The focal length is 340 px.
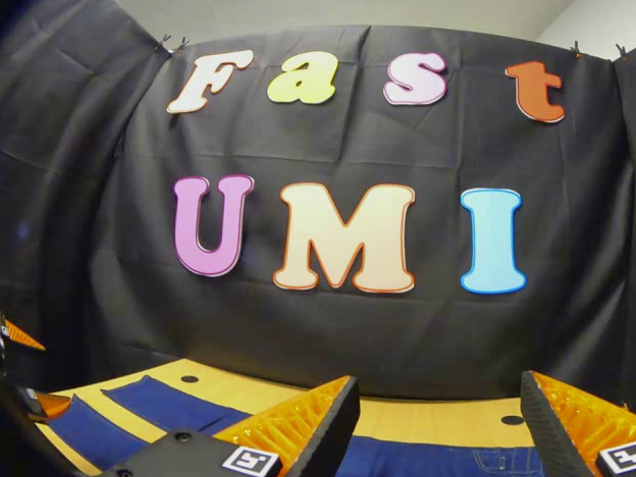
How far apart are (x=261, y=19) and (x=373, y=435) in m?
2.565

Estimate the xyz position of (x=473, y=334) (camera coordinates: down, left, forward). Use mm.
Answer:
(260, -343, 659)

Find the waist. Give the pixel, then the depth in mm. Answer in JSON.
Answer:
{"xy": [533, 466], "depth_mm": 323}

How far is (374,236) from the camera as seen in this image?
74.5 centimetres

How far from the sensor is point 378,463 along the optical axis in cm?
41.8

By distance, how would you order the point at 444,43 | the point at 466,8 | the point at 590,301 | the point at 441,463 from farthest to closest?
the point at 466,8 > the point at 444,43 > the point at 590,301 > the point at 441,463

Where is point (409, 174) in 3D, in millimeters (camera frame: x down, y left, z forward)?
(-174, -213, 744)

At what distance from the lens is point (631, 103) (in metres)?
0.556

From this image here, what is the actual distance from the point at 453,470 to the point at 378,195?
2.203 feet

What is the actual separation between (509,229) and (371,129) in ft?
1.472

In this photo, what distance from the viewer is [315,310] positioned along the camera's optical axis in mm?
777

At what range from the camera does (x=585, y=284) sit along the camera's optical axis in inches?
23.20

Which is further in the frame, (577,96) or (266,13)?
(266,13)

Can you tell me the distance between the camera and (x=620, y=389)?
52.8cm

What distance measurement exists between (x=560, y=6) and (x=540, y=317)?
2.128m

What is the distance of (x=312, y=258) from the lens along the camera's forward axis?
78.9 cm

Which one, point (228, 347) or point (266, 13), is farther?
point (266, 13)

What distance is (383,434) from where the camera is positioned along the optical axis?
1.752 feet
